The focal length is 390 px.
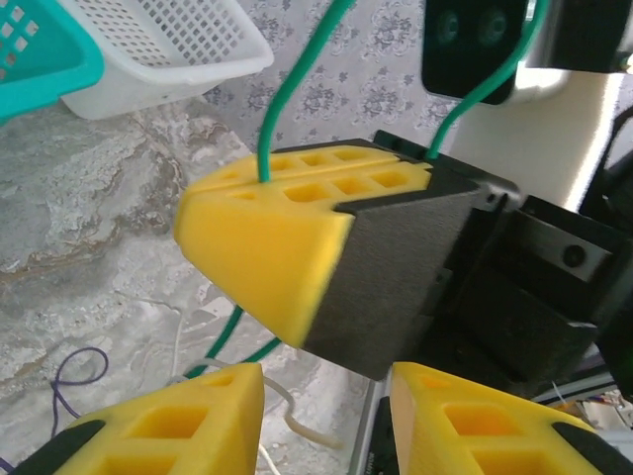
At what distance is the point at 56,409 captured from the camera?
0.759 ft

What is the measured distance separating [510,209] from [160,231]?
31.7 centimetres

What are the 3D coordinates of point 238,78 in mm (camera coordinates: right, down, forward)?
(-120, -232, 563)

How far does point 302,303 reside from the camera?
8.5cm

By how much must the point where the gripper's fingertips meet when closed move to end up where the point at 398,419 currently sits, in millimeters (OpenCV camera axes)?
(16, 5, -7)

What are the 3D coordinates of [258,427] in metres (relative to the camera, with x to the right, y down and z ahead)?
(-0.014, 0.044, 0.089)

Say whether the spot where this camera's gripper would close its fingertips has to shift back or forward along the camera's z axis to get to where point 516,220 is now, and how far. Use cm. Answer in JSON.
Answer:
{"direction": "forward", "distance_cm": 1.8}

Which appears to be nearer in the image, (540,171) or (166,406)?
(166,406)

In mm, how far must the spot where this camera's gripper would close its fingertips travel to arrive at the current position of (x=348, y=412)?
361

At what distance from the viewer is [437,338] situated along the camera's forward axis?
0.389ft

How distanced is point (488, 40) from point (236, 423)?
112 millimetres

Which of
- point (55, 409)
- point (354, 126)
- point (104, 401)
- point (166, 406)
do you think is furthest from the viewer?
point (354, 126)

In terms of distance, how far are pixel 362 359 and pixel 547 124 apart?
0.088 metres

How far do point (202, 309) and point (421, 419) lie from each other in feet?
1.005

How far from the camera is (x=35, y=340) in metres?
0.240

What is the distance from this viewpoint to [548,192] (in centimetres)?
11.7

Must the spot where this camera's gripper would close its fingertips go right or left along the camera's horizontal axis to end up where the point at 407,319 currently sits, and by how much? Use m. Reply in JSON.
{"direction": "right", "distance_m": 0.021}

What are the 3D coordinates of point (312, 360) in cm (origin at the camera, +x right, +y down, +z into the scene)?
(-1.0, 13.1, 41.6)

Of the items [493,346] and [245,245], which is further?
[493,346]

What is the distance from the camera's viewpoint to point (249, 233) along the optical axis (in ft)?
0.277

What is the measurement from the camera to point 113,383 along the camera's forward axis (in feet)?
0.856

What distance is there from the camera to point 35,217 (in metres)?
0.277

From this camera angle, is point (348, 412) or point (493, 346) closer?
point (493, 346)

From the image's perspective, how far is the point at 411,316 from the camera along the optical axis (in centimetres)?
10.0

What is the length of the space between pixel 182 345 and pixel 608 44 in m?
0.315

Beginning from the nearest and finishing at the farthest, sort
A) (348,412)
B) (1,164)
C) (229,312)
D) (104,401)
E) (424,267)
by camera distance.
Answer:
(424,267)
(104,401)
(1,164)
(229,312)
(348,412)

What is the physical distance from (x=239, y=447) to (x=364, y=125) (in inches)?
20.43
